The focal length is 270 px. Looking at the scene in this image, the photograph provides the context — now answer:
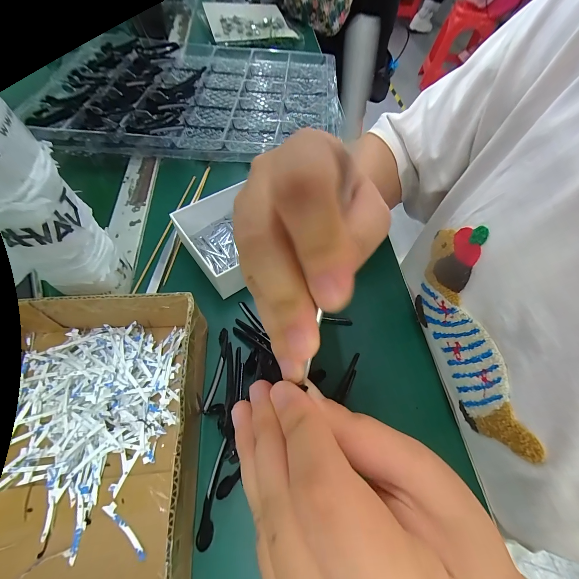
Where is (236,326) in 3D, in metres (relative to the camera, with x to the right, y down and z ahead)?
(-0.053, 0.037, 0.266)

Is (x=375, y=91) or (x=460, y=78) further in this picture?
(x=375, y=91)

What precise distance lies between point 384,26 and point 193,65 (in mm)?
675

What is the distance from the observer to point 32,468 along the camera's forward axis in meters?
0.191

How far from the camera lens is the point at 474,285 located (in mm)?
201

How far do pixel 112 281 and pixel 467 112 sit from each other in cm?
33.3

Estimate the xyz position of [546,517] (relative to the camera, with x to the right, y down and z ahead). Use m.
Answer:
(0.155, 0.138, 0.162)

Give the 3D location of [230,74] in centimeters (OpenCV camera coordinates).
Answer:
(-10.6, -38.6, 48.1)

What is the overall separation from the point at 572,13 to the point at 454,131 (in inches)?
3.02

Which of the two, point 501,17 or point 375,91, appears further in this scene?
point 501,17

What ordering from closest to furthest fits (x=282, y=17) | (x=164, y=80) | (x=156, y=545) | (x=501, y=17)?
1. (x=156, y=545)
2. (x=164, y=80)
3. (x=282, y=17)
4. (x=501, y=17)

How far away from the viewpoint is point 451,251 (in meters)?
0.214

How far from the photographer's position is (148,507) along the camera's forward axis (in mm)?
190

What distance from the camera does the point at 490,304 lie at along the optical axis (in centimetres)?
19.3

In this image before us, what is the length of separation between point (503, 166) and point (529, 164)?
0.016 m

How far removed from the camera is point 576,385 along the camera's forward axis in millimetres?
144

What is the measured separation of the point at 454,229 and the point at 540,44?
0.116m

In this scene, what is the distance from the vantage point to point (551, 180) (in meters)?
0.159

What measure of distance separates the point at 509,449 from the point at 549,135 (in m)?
0.199

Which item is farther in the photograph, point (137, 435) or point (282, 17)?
point (282, 17)

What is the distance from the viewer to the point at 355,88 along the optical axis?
2.835 ft

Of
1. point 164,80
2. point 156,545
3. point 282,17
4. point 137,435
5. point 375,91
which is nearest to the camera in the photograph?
point 156,545

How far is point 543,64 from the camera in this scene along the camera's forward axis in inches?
6.39
